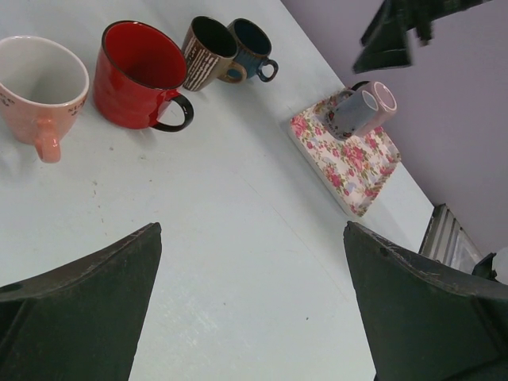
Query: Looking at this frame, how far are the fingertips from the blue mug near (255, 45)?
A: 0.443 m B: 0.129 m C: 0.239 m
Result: A
